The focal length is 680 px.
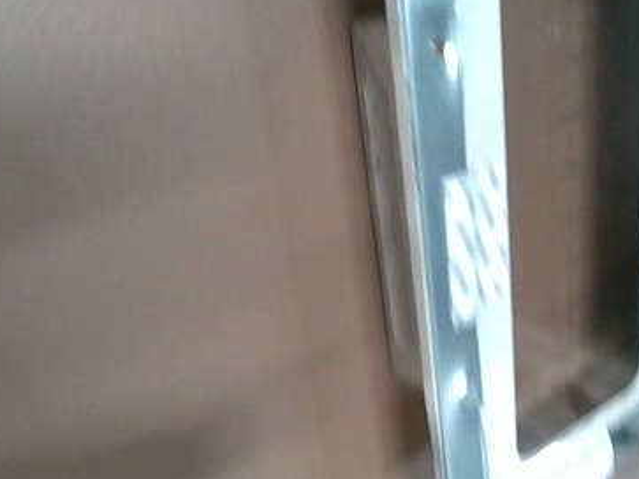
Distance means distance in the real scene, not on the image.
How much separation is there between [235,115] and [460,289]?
9.1 centimetres

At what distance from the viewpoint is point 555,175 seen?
30.0 cm

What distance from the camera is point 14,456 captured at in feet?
0.623

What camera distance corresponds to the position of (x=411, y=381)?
0.270 m

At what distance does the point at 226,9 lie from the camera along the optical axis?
20.0 cm

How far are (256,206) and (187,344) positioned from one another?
0.047m

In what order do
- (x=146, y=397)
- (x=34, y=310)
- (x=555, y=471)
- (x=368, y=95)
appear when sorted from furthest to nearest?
(x=555, y=471) → (x=368, y=95) → (x=146, y=397) → (x=34, y=310)

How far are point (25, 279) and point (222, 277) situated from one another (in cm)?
5.5

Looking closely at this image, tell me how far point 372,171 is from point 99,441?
0.123 m

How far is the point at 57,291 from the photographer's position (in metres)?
0.188

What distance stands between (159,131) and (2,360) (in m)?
0.073

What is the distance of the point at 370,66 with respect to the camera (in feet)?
0.759

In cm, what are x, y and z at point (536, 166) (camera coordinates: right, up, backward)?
(9.5, 3.2, -29.1)

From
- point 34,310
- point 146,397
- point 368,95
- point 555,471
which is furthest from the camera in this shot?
point 555,471

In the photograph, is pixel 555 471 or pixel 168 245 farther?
pixel 555 471

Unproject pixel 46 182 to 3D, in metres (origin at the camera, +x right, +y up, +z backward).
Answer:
(-0.068, 0.014, -0.182)

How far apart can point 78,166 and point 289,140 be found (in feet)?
0.211

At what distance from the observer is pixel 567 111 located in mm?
296

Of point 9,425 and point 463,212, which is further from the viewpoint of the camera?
point 463,212

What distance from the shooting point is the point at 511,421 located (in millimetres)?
259

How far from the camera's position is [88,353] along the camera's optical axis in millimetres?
196

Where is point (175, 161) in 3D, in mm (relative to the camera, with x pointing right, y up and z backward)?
(-40, 22, -200)

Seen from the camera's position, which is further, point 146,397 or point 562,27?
point 562,27
